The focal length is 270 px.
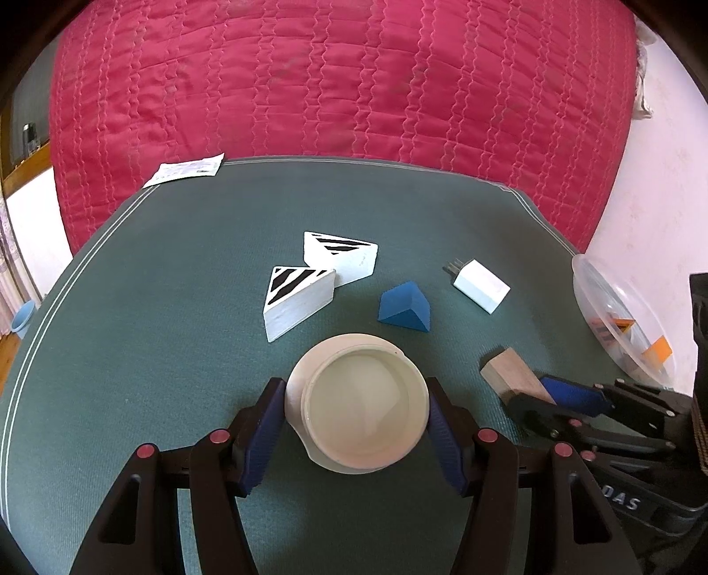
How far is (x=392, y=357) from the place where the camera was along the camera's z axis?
0.360 feet

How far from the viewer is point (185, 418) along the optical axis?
12.4 cm

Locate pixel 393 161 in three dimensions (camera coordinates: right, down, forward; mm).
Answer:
(77, -310, 505)

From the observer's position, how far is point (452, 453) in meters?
0.075

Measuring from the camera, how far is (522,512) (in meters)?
0.101

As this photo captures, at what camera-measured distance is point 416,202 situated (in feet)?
1.169

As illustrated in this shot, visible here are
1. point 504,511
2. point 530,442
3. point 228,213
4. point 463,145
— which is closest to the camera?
point 504,511

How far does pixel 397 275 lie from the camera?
23.3 cm

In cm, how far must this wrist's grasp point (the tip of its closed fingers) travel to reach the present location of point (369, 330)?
6.0

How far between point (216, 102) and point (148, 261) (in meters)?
0.391

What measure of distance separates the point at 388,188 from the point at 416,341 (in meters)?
0.284

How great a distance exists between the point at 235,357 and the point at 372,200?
0.270 metres

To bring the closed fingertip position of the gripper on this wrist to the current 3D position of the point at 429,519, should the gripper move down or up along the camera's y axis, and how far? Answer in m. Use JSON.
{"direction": "down", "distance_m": 0.070}

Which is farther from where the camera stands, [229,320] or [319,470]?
[229,320]

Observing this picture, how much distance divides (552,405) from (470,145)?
58.2cm

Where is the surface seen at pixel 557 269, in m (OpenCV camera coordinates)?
(0.277, -0.057, 0.297)

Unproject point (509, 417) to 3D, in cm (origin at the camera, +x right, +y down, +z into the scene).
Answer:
(10.0, 7.0, 14.8)

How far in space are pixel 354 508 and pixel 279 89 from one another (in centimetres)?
59.5

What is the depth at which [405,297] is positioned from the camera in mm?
188

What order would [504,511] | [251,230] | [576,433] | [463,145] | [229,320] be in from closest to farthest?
[504,511], [576,433], [229,320], [251,230], [463,145]

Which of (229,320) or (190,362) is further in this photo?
(229,320)

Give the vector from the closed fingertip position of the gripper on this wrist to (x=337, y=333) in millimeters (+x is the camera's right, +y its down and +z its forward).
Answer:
(-12, -19, 51)

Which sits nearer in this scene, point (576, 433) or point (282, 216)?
point (576, 433)

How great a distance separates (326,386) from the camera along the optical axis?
0.348 feet

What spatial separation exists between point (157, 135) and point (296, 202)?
41.7 cm

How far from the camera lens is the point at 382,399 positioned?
108 mm

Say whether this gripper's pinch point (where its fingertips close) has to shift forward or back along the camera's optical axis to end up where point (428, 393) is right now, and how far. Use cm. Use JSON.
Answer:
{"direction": "back", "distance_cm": 2.5}
